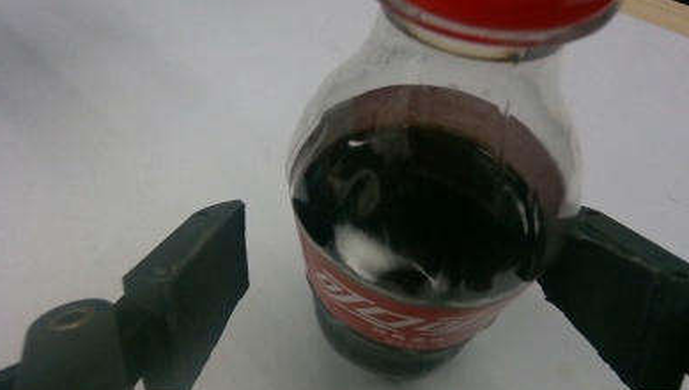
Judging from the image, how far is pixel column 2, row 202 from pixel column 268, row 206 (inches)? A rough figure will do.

That's roughly 5 in.

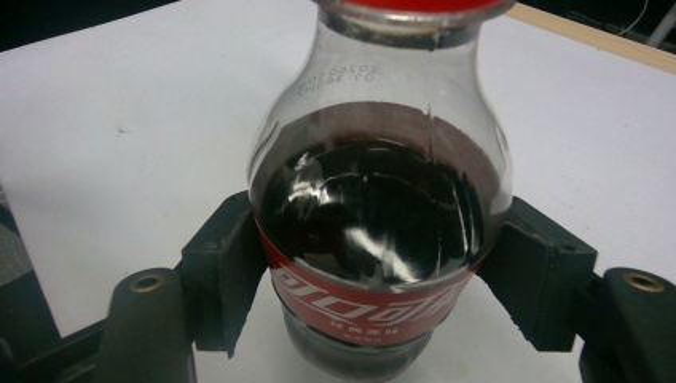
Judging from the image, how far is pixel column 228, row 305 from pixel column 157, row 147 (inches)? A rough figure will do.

That's roughly 9 in.

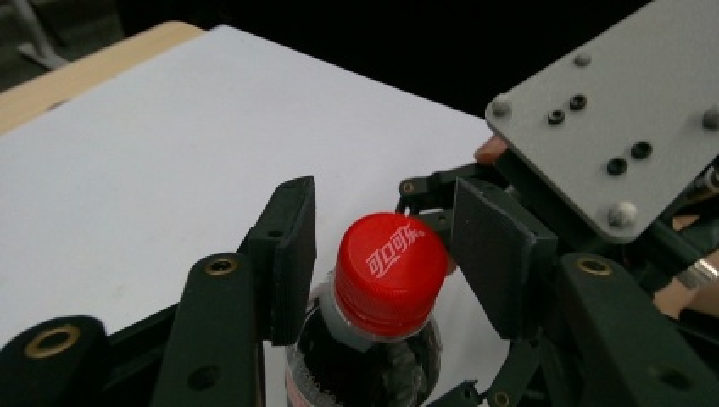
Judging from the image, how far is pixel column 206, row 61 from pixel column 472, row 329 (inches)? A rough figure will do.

That's roughly 18 in.

